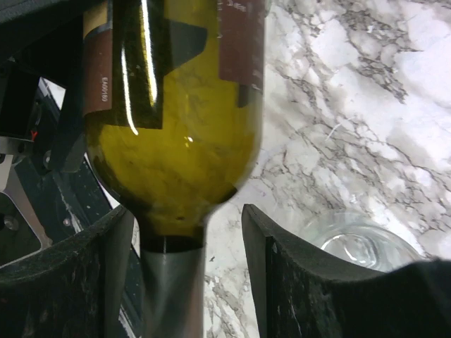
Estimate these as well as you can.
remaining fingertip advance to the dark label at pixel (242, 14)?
That'd be 2.5 centimetres.
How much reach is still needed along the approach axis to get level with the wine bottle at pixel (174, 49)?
Approx. 0.9 centimetres.
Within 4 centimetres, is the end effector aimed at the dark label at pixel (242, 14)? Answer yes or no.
No.
